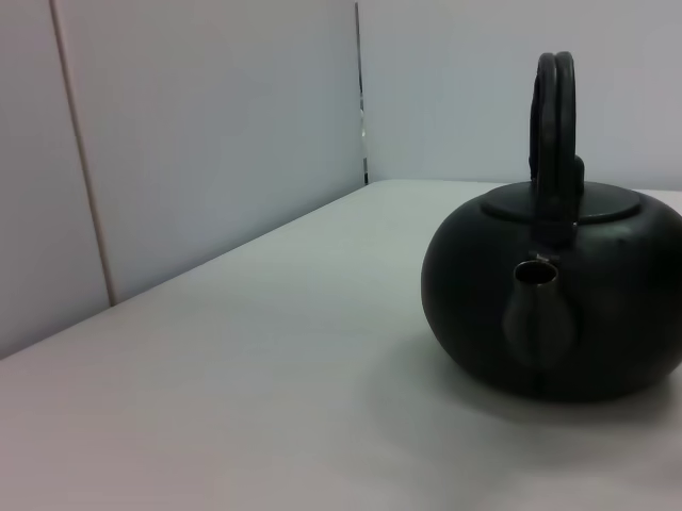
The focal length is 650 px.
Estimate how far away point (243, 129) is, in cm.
58.4
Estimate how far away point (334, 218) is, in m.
0.652
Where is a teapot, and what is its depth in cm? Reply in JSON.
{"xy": [554, 293], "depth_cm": 22.8}
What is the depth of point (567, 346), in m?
0.263
